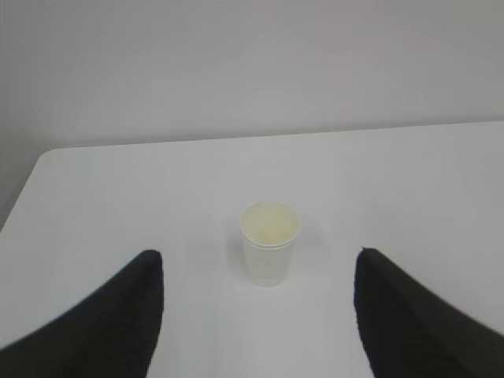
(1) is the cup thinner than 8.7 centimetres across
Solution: yes
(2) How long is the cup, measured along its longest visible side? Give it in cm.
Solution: approx. 10.4 centimetres
